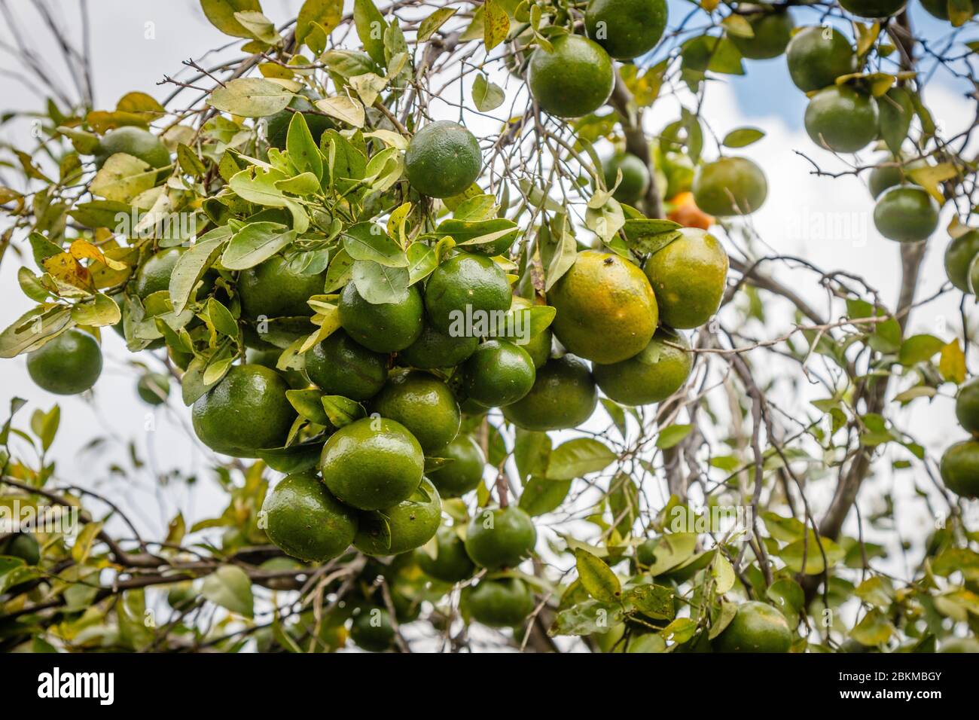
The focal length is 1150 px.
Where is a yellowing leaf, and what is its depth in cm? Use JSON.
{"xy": [251, 97], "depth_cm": 73.3}
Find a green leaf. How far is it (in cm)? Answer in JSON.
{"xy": [196, 266], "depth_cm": 69.5}
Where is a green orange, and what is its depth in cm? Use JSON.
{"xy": [603, 308], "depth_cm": 77.3}
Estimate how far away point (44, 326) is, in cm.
76.7
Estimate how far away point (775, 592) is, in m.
0.906
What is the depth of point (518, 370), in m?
0.722
